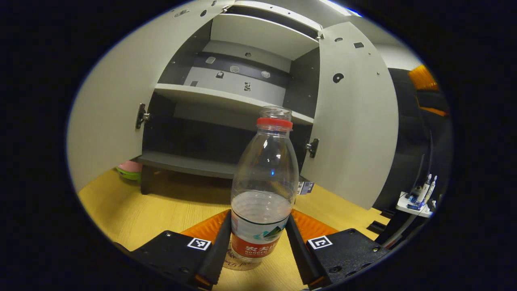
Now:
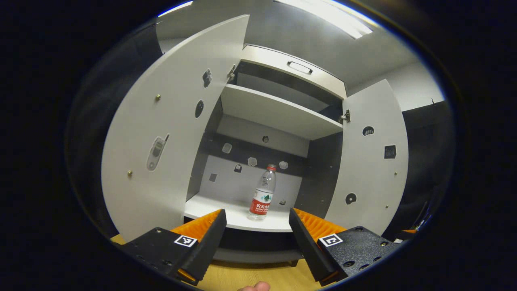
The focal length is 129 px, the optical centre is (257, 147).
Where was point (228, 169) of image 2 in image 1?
[209, 77]
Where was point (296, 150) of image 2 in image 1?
[278, 65]
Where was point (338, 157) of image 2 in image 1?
[317, 60]
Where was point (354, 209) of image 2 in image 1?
[344, 85]
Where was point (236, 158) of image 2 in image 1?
[218, 68]
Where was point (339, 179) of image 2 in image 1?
[321, 72]
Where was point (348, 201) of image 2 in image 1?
[336, 80]
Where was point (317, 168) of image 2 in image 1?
[299, 76]
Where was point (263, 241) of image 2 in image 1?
hidden
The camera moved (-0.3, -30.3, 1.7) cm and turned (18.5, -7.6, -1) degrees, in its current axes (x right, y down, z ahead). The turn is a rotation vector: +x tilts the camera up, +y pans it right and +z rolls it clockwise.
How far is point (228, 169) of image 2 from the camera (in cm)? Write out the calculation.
Match in image 1: (209, 77)
Lens distortion: too large to triangulate
Depth by eye ≈ 57.2 cm
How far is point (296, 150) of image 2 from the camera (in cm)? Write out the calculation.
Match in image 1: (278, 65)
Lens distortion: too large to triangulate
Depth by eye ≈ 64.7 cm
